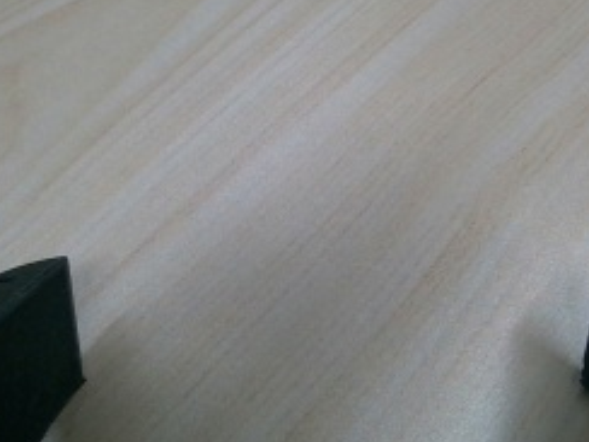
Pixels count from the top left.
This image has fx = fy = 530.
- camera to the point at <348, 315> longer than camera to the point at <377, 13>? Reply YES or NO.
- NO
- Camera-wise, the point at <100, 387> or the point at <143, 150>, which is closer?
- The point at <100, 387> is the nearer one.
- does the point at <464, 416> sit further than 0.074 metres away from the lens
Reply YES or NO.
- YES
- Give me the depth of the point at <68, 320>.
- 0.081 metres, roughly.
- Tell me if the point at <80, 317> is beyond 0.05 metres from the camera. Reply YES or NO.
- YES
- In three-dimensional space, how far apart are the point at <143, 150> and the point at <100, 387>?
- 0.053 metres or so.
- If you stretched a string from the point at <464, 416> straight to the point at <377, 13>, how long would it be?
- 0.104 metres
